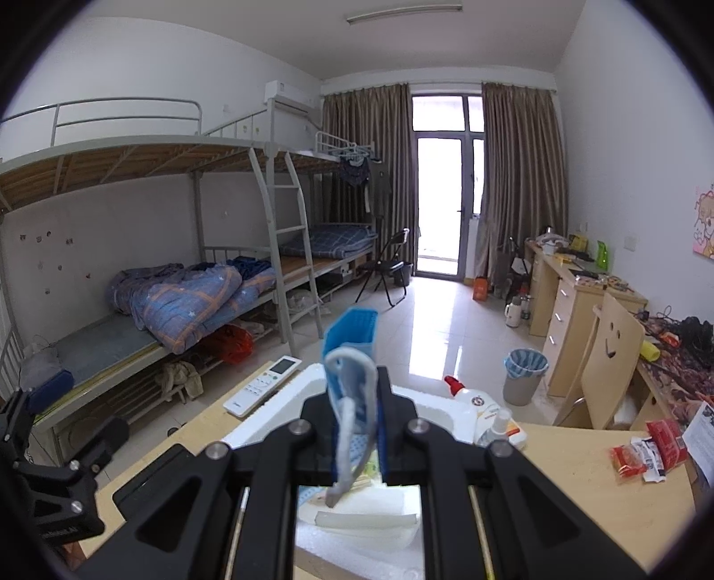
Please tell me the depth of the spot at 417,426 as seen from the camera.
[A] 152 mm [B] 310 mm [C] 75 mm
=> C
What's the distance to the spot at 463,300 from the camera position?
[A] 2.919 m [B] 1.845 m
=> A
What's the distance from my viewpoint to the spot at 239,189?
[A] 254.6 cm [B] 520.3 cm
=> A
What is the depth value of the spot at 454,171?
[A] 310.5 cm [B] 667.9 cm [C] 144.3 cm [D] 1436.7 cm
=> A
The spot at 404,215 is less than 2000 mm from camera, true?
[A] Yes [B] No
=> B
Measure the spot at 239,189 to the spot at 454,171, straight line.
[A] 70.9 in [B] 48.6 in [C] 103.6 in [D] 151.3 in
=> C
